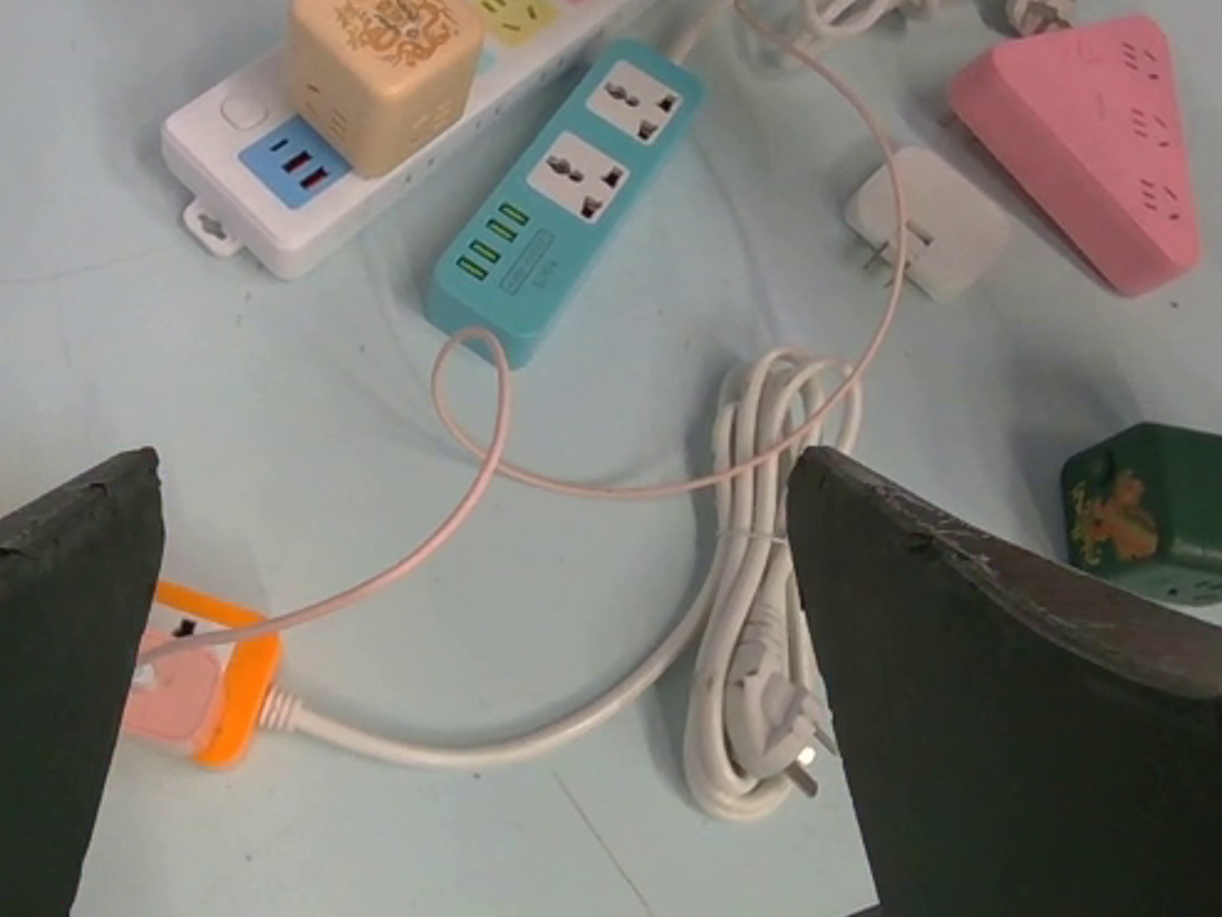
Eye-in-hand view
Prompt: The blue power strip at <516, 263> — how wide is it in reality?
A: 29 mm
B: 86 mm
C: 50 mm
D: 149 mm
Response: C

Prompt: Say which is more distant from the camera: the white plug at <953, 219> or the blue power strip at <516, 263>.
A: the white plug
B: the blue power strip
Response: A

